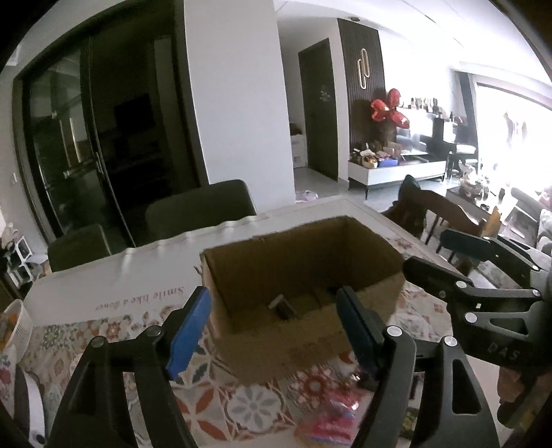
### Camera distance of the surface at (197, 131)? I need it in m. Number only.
1.124

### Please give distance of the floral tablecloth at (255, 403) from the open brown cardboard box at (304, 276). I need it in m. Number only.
0.224

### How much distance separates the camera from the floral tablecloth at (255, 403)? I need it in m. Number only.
0.223

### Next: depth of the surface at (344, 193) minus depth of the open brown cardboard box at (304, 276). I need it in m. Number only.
2.193

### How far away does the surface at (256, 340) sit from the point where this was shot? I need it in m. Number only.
0.176

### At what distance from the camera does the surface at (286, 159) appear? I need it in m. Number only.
1.417

